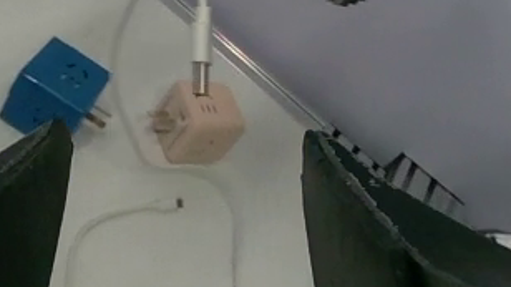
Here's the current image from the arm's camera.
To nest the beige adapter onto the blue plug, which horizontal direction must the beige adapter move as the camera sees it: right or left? left
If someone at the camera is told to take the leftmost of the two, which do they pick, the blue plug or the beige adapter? the blue plug
